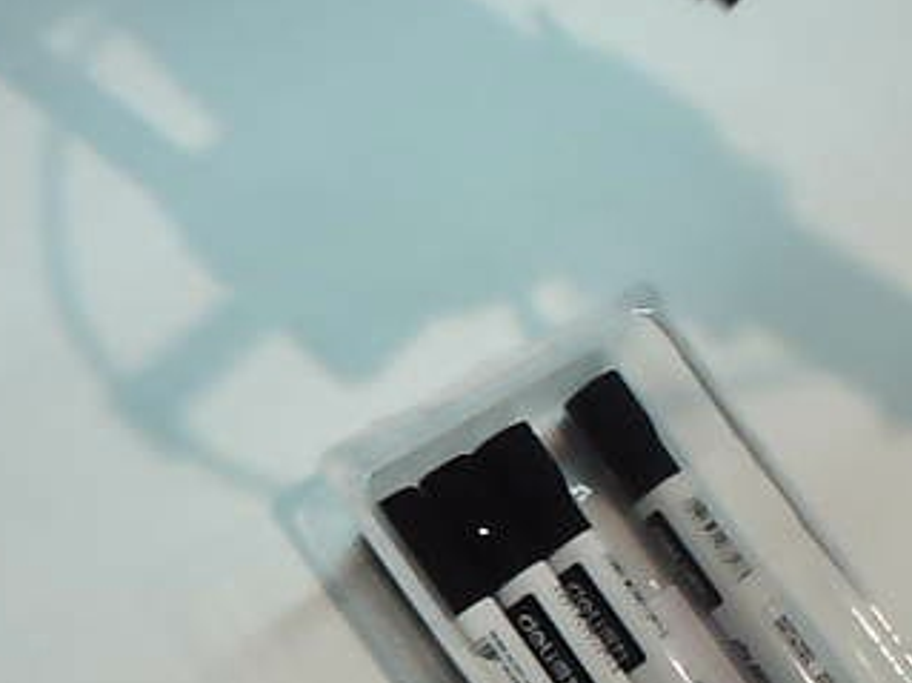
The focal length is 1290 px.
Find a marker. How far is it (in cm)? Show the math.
Location: (773, 647)
Endpoints: (731, 650), (788, 607)
Size in the image = √((788 − 731)² + (650 − 607)²) = 71 px
Actual size ≈ 1.7 cm
Depth = focal length × actual size / size in the image = 1290 × 1.7 / 71 = 30.9 cm
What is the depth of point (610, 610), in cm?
29.5
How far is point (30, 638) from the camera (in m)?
0.26
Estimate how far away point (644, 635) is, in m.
0.30
